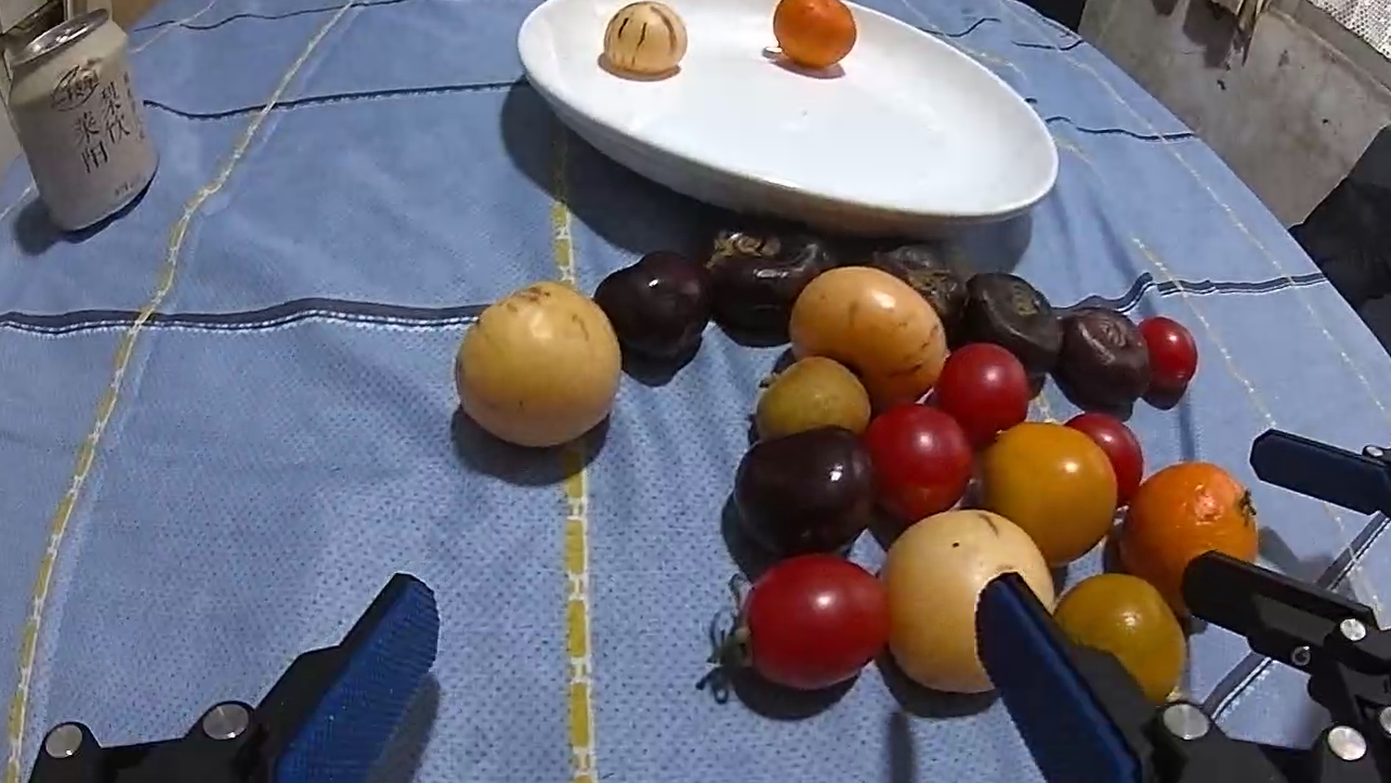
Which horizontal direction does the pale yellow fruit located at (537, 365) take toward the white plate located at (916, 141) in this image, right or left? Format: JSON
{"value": "right"}
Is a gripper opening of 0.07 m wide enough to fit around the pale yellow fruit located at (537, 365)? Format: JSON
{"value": true}
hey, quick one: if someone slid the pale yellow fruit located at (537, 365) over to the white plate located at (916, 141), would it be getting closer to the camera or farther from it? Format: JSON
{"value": "farther"}
